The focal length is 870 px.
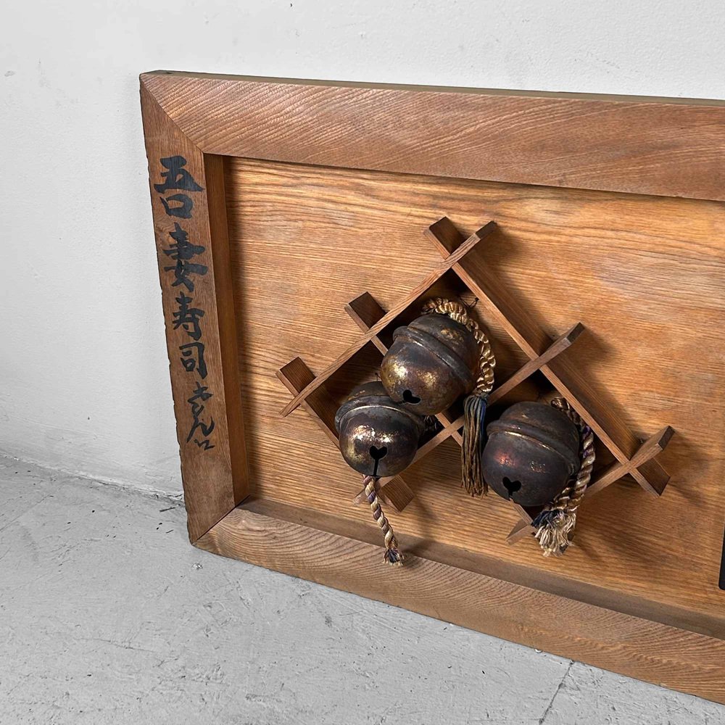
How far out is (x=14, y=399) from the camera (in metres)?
1.30

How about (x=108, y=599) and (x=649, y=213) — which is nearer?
(x=649, y=213)

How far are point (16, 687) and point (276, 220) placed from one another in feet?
1.86

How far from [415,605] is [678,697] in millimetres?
292

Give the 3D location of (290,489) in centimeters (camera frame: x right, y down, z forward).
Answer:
(-9, 16, 110)

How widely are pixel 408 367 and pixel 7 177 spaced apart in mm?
647

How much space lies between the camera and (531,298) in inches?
33.8

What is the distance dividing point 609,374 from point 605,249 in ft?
0.41

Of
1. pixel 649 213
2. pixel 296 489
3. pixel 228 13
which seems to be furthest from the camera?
pixel 296 489

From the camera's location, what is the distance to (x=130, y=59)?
991 mm

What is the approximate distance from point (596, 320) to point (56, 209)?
2.29ft

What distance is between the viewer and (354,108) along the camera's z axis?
84 cm

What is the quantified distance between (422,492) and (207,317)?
0.32m

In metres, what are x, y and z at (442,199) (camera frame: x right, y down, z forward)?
(0.08, -0.16, 0.86)

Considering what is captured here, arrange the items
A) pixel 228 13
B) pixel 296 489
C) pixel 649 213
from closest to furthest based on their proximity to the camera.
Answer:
pixel 649 213
pixel 228 13
pixel 296 489

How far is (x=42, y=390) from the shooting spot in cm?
127

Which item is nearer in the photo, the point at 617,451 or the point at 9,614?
the point at 617,451

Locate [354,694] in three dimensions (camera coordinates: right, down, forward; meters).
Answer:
(-0.01, 0.34, 0.88)

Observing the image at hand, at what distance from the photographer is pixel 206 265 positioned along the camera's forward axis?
98 cm

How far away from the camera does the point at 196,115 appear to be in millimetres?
918

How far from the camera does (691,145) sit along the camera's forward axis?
0.71 meters

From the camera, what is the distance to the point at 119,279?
1121 mm

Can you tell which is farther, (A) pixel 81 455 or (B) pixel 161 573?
(A) pixel 81 455
